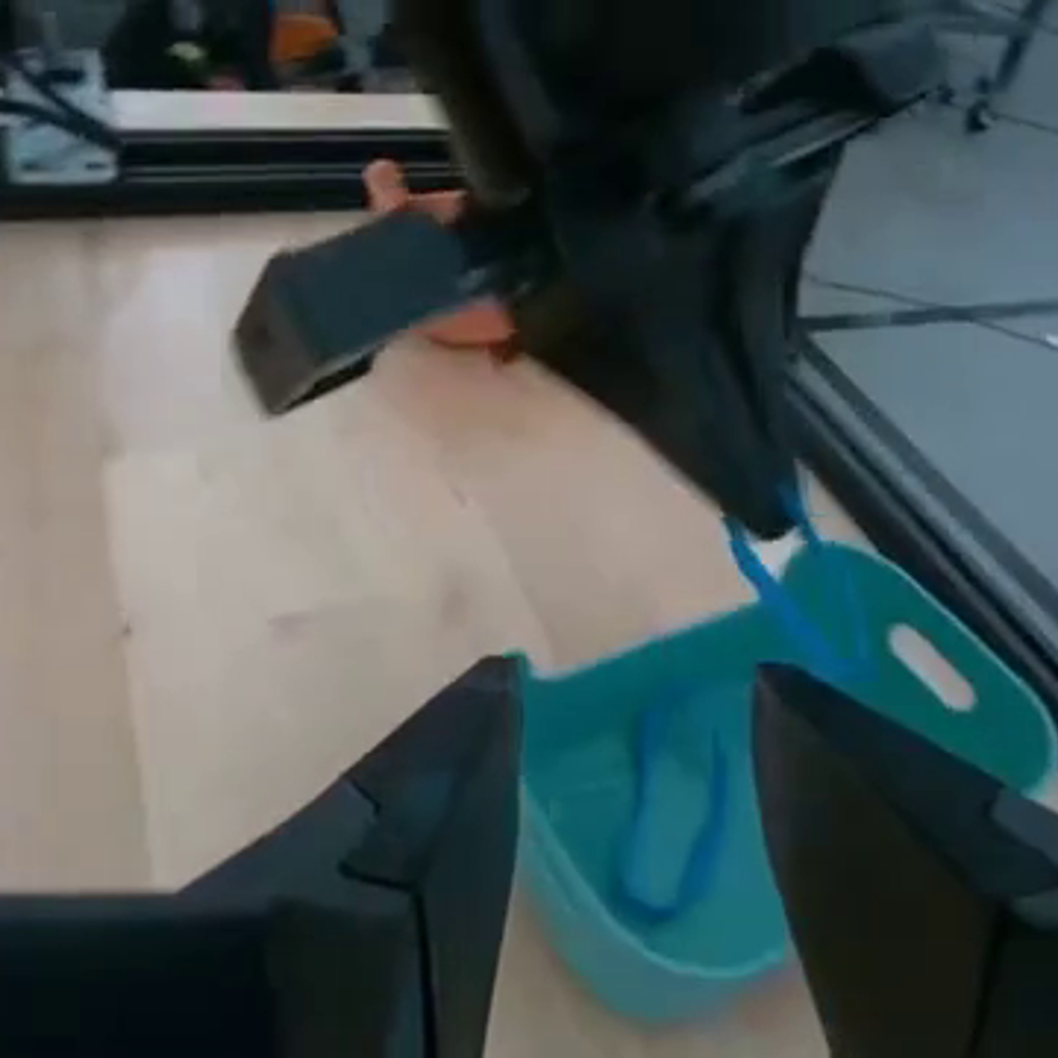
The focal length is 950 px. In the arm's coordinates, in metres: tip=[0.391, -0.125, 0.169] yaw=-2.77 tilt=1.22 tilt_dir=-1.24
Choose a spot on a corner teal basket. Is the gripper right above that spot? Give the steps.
Corner teal basket: at (662, 971)
Going straight down, the gripper lands: below the picture
Gap right in the picture ≈ 0.027 m
Gap up in the picture ≈ 0.025 m
Picture right, in the arm's axes = (cos(yaw), sin(yaw)) = (cos(-2.77), sin(-2.77)) = (-0.932, -0.363)
Picture up, in the arm's axes = (-sin(yaw), cos(yaw)) = (0.363, -0.932)
Move = gap right * picture right + gap up * picture up = 0.027 * (-0.932, -0.363) + 0.025 * (0.363, -0.932) = (-0.016, -0.033) m
New position = tip + move = (0.391, -0.125) + (-0.016, -0.033) = (0.375, -0.158) m
Distance to move = sqrt((-0.016)^2 + (-0.033)^2) = 0.037 m
Lined up (within 0.02 m)? 0.037 >= 0.02, so no
